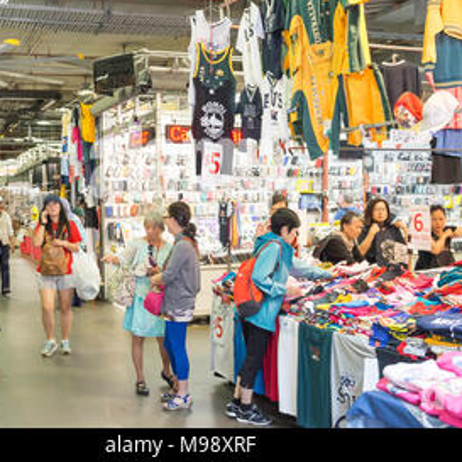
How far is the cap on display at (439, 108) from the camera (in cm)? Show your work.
Edge pixels: (438, 89), (438, 130)
Physical size ≈ 23.0 cm
Size in pixels = 130 − 89 = 41 px
Focal length ≈ 710 px
Depth = focal length × physical size / size in pixels = 710 × 23.0 / 41 = 398.3 cm
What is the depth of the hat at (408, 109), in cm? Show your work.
Edge pixels: (408, 91), (408, 127)
Physical size ≈ 24.5 cm
Size in pixels = 127 − 91 = 36 px
Depth = focal length × physical size / size in pixels = 710 × 24.5 / 36 = 483.2 cm
